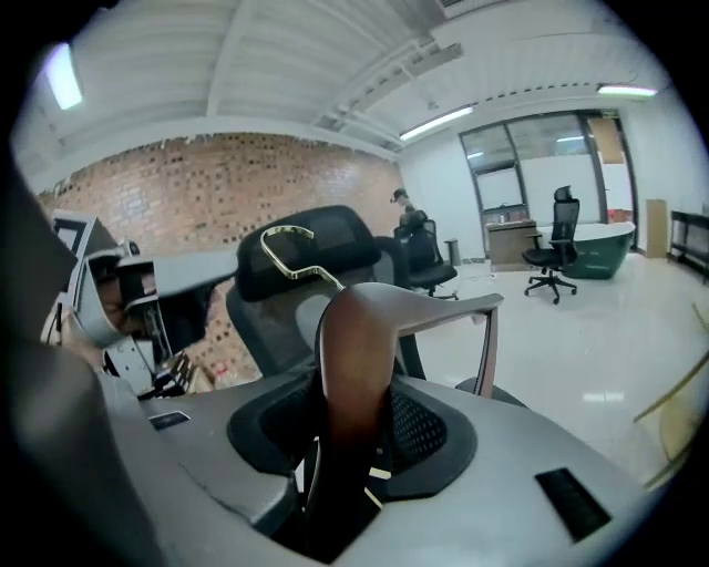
[INFO] the spot at pixel (451, 187) or the spot at pixel (472, 276) in front: The spot at pixel (472, 276)
[INFO] d(the spot at pixel (227, 330), the spot at pixel (484, 189)): 6.40 meters
[INFO] distance camera to the spot at pixel (427, 254): 2.61 meters
[INFO] viewer distance to the spot at pixel (227, 330): 1.62 meters
